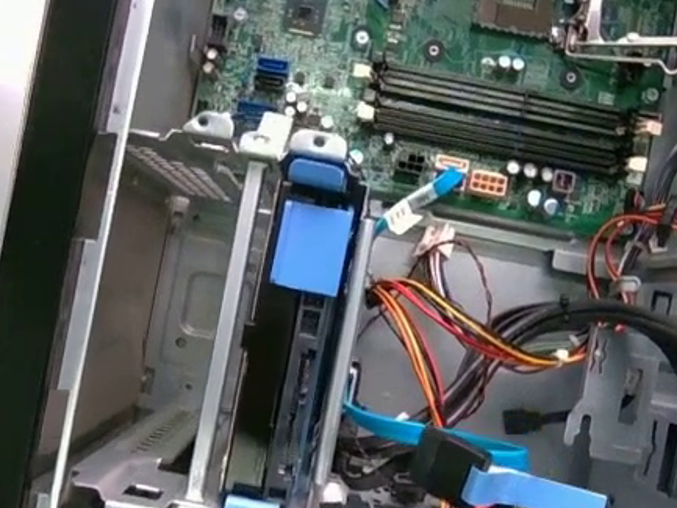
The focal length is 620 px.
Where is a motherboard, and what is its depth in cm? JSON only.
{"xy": [402, 30], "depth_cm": 32.9}
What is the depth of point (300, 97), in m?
0.328
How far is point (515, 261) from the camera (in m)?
0.340
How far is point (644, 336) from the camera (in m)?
0.285
